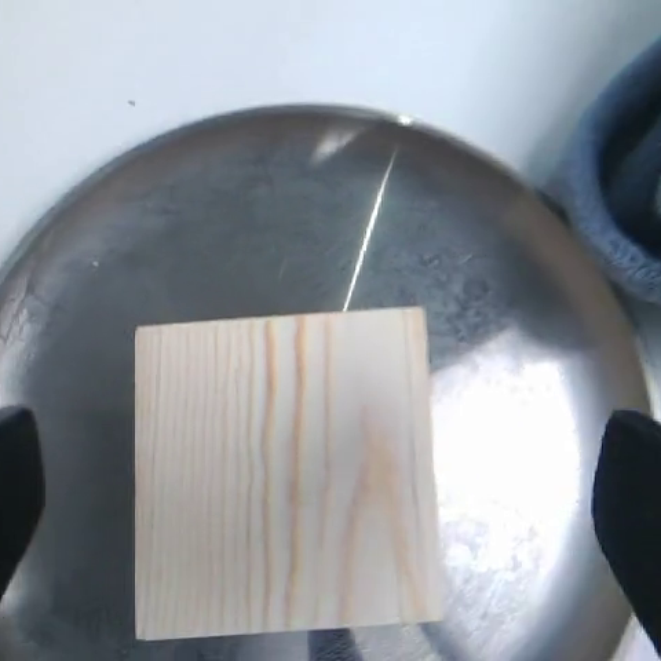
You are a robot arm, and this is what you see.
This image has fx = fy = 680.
Query: Which way and how far, on each of its three axes, should the hand travel to reach the plate at pixel column 215, row 208?
Result: That's 3.8 cm left, 1.4 cm up and 16.7 cm forward.
